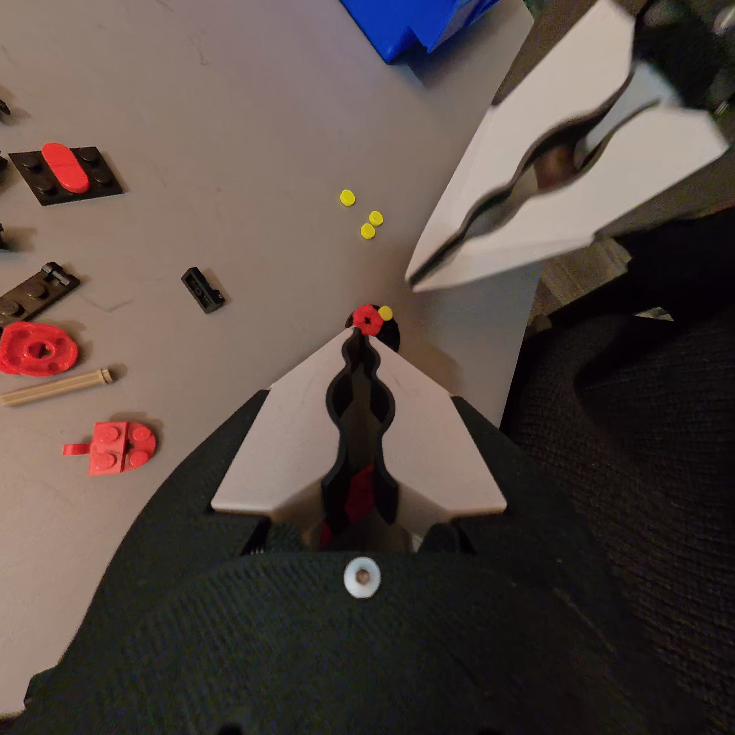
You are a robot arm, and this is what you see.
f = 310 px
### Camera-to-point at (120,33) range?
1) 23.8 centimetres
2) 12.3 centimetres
2

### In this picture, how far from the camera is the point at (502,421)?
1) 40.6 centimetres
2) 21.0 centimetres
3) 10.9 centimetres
2

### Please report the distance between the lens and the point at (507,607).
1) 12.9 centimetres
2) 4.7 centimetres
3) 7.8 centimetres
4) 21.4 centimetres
2

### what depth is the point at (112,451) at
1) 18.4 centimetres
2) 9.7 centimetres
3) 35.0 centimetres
2

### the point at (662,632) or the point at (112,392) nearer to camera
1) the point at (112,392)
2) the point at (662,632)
1

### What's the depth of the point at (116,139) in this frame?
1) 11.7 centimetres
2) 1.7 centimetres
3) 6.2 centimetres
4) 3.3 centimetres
1

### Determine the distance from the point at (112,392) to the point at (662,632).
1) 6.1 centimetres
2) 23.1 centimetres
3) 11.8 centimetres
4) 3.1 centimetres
2

